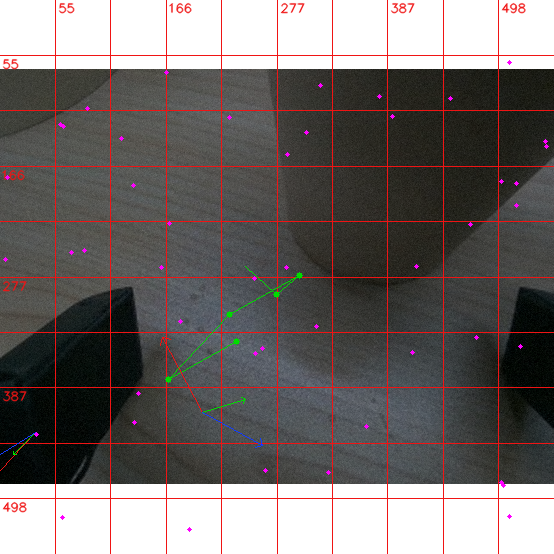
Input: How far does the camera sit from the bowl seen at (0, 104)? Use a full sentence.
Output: Looking through the camera, the bowl seen at (0, 104) is about 13.0 centimeters away.
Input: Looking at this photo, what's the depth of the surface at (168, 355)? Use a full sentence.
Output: By my estimate, the surface at (168, 355) is 10.1 centimeters from the camera.
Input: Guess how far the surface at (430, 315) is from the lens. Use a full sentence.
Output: The surface at (430, 315) has a depth from the camera of 10.4 centimeters.
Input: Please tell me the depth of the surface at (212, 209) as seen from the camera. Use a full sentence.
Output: The camera sees the surface at (212, 209) at a depth of 12.1 centimeters.
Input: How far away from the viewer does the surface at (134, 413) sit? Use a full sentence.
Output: The surface at (134, 413) has a depth from the camera of 9.5 centimeters.
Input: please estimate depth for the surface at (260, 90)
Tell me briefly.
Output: The surface at (260, 90) sits 14.5 centimeters from the camera.
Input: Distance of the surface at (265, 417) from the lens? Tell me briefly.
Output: The surface at (265, 417) sits 9.4 centimeters from the camera.
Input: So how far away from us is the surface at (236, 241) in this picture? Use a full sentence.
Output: In this image, the depth of the surface at (236, 241) is roughly 11.6 centimeters.
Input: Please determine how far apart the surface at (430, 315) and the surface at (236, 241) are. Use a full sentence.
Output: The estimated distance from the surface at (236, 241) to the surface at (430, 315) is 6.1 centimeters.
